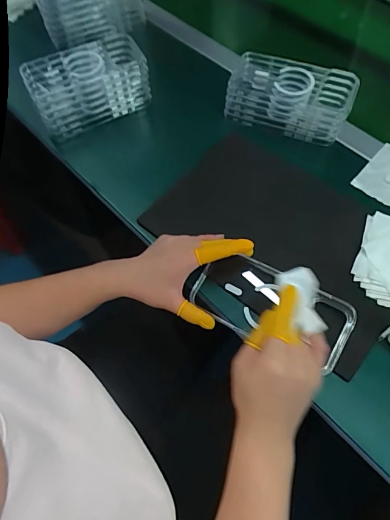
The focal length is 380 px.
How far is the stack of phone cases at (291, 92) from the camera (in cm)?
53.4
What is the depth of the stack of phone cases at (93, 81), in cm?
54.7
